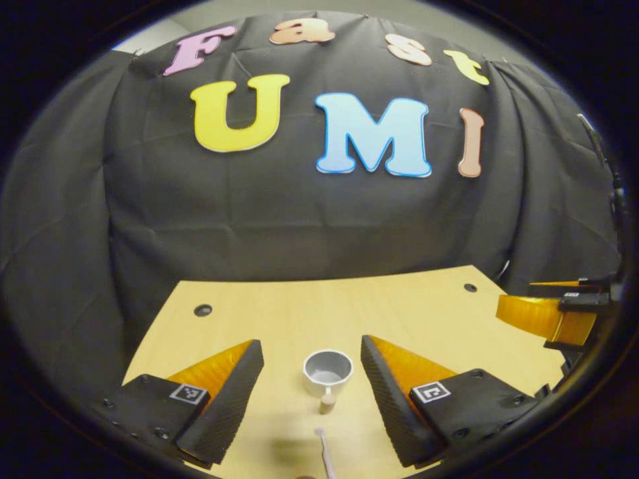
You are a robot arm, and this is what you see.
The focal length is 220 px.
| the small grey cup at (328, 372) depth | 36.5 centimetres |
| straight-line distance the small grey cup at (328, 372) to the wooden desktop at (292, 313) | 24.7 centimetres |
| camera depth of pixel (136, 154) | 57.3 centimetres |
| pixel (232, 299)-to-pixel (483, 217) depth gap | 15.3 centimetres |
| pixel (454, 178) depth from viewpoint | 71.2 centimetres |
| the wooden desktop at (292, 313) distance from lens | 58.0 centimetres |
